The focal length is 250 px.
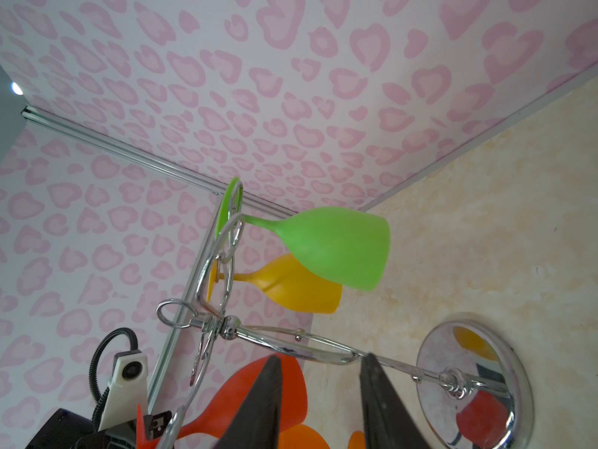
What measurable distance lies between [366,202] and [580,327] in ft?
1.795

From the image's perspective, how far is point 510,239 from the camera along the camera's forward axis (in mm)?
309

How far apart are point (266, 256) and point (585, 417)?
2.621ft

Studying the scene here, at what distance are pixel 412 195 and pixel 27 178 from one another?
3.324 ft

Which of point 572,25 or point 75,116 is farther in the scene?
point 75,116

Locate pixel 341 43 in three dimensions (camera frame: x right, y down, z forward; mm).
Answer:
(66, -254, 374)

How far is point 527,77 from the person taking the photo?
32.9cm

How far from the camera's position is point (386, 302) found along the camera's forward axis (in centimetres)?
50.6

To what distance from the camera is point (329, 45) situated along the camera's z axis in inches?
15.03

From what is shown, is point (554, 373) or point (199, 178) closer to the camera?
point (554, 373)

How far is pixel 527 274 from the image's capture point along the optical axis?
279 mm

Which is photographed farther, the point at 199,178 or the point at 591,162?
the point at 199,178

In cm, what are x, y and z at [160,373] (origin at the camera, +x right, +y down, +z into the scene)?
(-37.2, 38.0, 71.4)

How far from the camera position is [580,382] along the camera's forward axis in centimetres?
21.2

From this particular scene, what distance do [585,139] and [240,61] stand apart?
0.505 metres

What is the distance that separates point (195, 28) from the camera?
430mm

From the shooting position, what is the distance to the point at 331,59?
400 millimetres

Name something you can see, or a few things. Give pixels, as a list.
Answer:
- green glass (334, 245)
